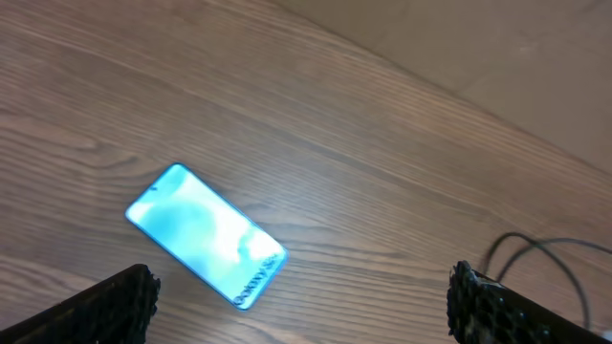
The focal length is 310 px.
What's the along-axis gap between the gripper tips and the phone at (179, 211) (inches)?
Around 7.6 inches.
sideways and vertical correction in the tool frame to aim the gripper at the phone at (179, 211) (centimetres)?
Left 12.9 centimetres, then down 10.2 centimetres.
